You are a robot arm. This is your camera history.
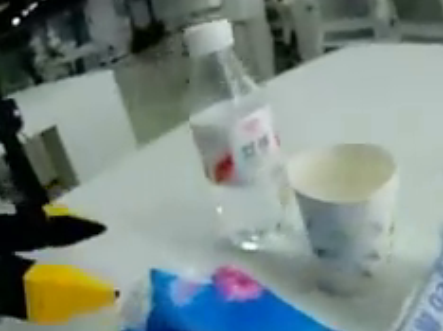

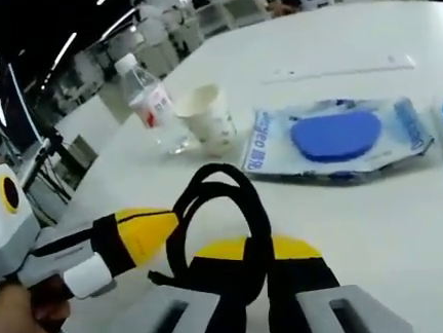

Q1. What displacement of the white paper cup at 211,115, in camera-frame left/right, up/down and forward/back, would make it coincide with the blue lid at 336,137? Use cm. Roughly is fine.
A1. 14 cm right; 3 cm down; 2 cm back

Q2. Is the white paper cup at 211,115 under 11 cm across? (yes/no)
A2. Yes

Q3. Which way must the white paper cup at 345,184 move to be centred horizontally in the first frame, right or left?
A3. Left

